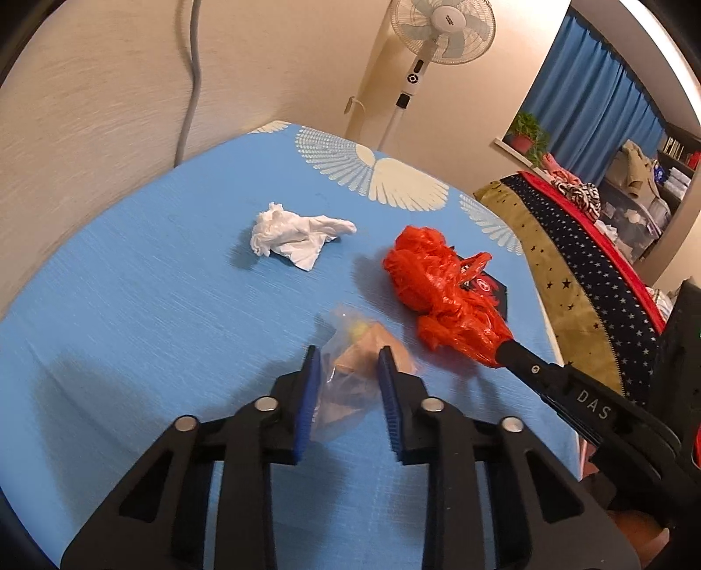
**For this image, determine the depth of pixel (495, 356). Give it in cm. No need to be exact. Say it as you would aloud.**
Seventeen centimetres

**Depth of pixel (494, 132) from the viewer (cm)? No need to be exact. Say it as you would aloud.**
One hundred fifteen centimetres

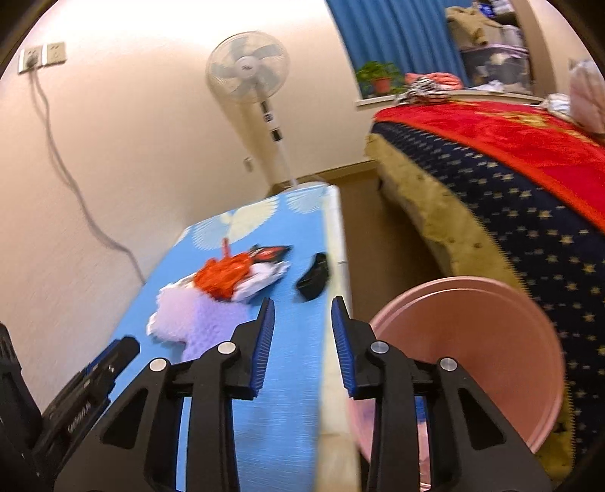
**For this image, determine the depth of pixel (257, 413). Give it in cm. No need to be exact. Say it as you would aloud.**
Nineteen centimetres

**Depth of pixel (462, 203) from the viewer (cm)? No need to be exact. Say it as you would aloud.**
Thirty-three centimetres

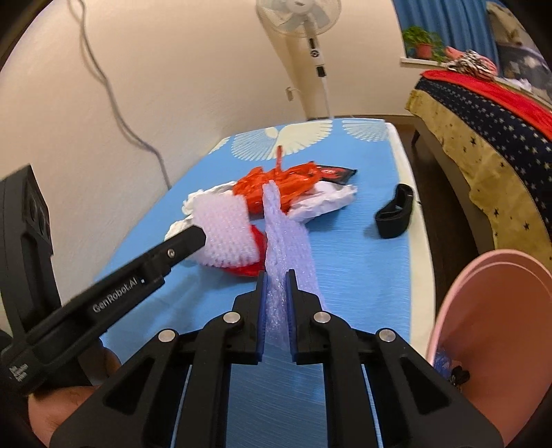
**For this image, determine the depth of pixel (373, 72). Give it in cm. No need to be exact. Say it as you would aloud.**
One hundred two centimetres

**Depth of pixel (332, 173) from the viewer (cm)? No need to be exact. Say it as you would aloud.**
Twenty-nine centimetres

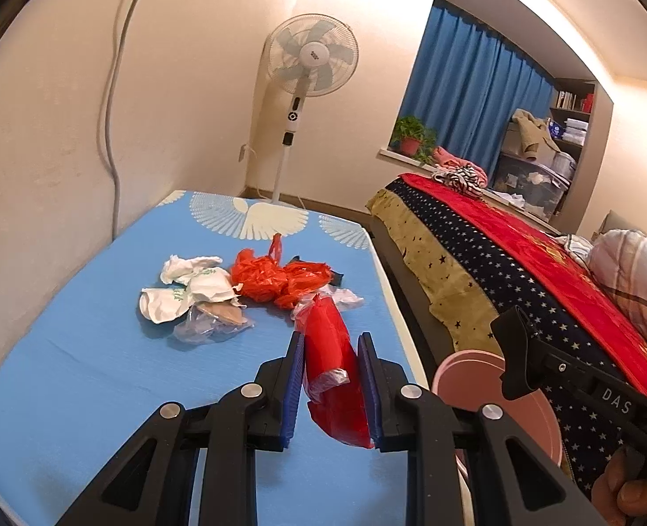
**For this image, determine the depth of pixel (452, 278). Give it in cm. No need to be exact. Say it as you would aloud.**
Sixty-one centimetres

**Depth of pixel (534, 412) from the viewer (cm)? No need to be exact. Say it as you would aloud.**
Twenty-nine centimetres

